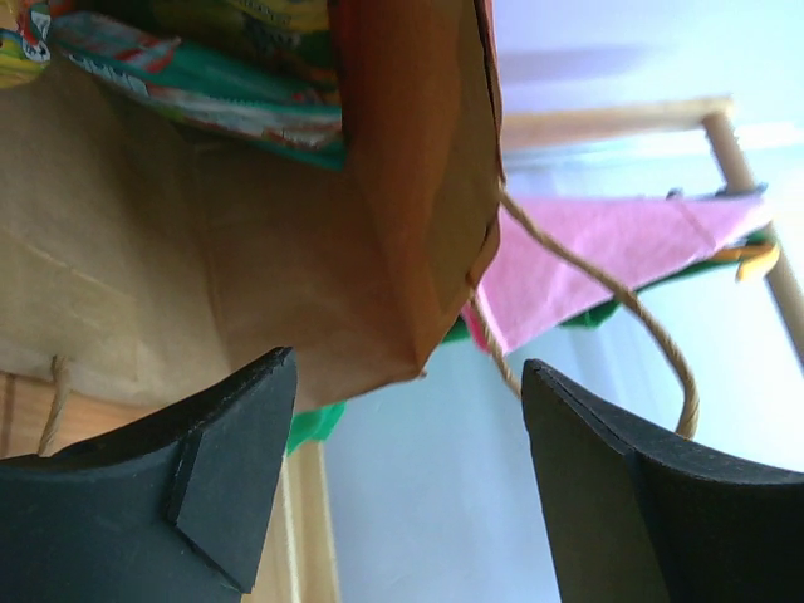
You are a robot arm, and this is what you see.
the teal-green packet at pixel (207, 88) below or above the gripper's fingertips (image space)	Above
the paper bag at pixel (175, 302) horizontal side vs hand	Left
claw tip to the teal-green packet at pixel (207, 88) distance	16 centimetres
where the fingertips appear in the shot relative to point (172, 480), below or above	Above
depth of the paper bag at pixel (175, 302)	27 centimetres
